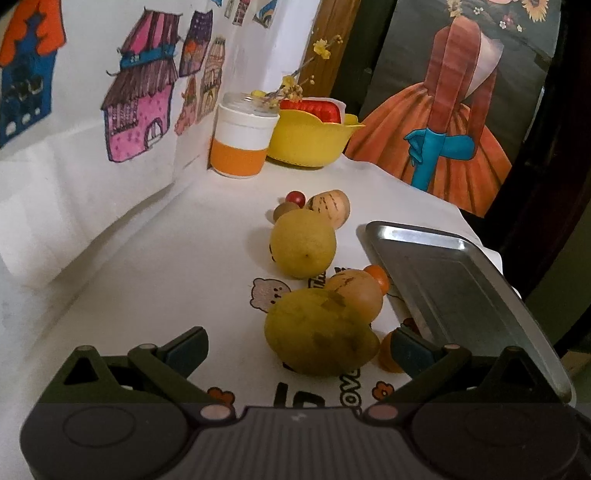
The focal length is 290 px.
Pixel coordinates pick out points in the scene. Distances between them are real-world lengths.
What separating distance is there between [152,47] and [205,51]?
9.4 centimetres

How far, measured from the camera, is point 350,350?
14.3 cm

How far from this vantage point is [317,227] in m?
0.221

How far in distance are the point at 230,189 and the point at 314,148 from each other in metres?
0.163

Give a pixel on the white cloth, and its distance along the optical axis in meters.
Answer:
[143,301], 0.174 meters

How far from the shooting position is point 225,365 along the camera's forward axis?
157mm

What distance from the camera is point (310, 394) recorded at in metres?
0.154

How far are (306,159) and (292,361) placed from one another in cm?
36.5

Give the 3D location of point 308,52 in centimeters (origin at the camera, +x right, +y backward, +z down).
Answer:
(2.5, -51.5, -40.2)

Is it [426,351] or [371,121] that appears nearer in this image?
[426,351]

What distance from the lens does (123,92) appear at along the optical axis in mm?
145

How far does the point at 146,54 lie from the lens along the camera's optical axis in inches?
5.71

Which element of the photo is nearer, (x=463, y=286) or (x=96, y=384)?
(x=96, y=384)

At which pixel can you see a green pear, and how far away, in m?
(320,336), 0.140 m

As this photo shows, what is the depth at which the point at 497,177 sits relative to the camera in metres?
0.827

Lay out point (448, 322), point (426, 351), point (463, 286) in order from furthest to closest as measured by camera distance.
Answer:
point (463, 286) → point (448, 322) → point (426, 351)

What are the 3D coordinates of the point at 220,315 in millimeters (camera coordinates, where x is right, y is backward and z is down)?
(-52, -188, 51)

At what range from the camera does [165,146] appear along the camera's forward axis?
22.0cm

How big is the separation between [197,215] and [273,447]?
26.3 centimetres
